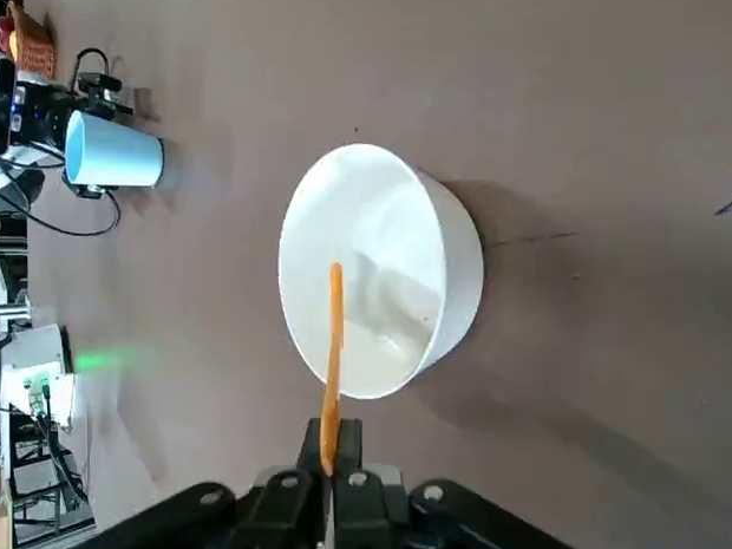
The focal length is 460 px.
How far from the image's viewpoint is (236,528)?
0.09 metres

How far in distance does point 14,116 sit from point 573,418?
2.132 ft

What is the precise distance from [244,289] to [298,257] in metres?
0.14

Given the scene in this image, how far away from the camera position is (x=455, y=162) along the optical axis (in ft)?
0.74

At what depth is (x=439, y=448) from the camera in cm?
23.7

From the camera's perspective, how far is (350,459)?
12.0 cm

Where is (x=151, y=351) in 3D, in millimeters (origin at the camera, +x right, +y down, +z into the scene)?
(-266, 96, 564)

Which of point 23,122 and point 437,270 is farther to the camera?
point 23,122

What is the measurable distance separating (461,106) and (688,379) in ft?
0.49

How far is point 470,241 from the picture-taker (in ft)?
0.66

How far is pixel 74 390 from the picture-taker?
37.16 inches

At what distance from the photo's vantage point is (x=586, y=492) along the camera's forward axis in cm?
18.3

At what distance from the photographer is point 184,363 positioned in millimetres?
485

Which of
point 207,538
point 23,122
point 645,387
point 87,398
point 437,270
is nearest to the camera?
point 207,538

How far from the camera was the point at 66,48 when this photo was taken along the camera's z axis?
0.87 meters

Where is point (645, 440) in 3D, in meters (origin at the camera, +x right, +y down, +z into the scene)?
(0.103, 0.061, 0.167)

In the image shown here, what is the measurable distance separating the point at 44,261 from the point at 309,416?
1187 millimetres

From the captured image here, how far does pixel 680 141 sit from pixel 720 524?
0.13m

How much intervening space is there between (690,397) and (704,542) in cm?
4.9

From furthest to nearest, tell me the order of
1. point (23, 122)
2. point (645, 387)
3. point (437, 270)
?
point (23, 122)
point (437, 270)
point (645, 387)

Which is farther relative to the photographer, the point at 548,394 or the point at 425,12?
the point at 425,12

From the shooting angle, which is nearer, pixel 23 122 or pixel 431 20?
pixel 431 20

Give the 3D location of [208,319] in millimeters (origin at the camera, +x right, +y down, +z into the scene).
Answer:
(-152, 43, 439)
